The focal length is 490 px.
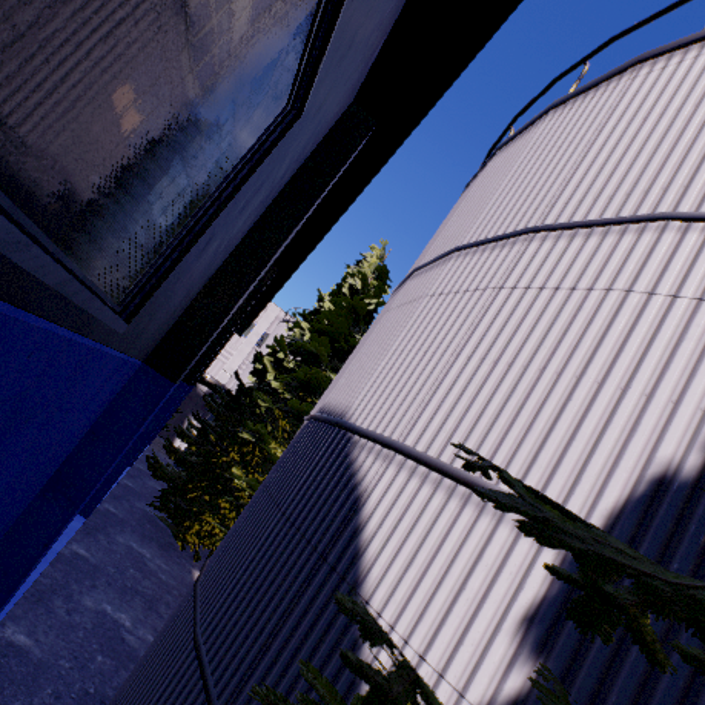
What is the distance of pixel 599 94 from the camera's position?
6998mm

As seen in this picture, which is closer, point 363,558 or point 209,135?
point 209,135

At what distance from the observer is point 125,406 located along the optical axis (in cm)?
633

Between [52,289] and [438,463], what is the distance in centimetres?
356

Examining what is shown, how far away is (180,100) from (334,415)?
520 cm

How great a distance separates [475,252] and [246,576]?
5.13 metres

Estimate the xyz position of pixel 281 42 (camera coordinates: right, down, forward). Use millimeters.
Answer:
(-454, -1983, 3167)

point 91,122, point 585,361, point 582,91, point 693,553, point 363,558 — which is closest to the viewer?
point 91,122

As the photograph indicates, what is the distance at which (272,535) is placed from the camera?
6.06 metres

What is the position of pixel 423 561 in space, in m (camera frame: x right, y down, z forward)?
(0.60, 1.78, 4.17)

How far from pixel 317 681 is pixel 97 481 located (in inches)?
229

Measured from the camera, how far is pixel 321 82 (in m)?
4.45

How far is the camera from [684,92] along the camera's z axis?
5673 mm

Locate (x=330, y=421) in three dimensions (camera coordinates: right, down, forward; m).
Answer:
(-0.31, 0.98, 6.90)

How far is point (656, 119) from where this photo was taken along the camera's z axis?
225 inches

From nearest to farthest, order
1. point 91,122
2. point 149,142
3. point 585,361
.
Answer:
point 91,122
point 149,142
point 585,361

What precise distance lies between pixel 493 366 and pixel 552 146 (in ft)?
13.0

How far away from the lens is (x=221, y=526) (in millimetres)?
17592

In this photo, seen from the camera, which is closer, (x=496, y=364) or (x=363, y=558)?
(x=363, y=558)

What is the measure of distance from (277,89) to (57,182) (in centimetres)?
245

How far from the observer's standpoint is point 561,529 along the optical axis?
145 cm

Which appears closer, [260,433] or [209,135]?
[209,135]

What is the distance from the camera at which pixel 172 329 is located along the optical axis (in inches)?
259
